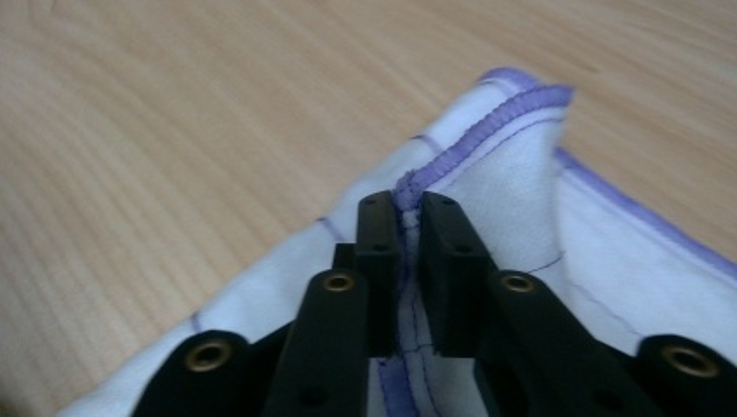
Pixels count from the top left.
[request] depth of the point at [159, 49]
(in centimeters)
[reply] 17.8 cm
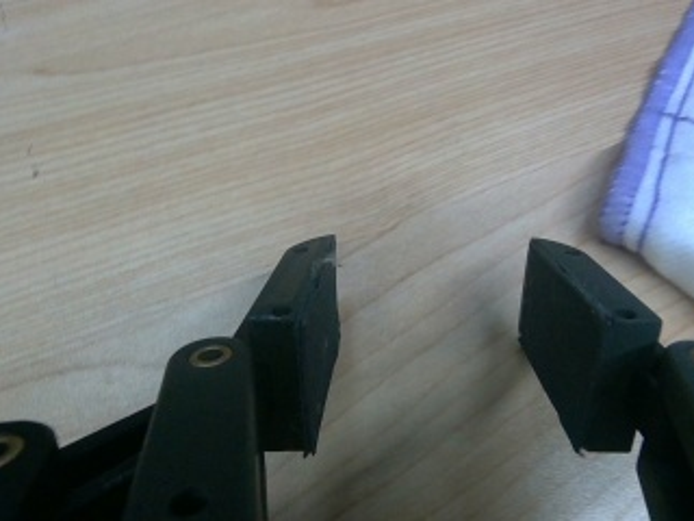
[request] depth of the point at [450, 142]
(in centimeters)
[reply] 13.5 cm
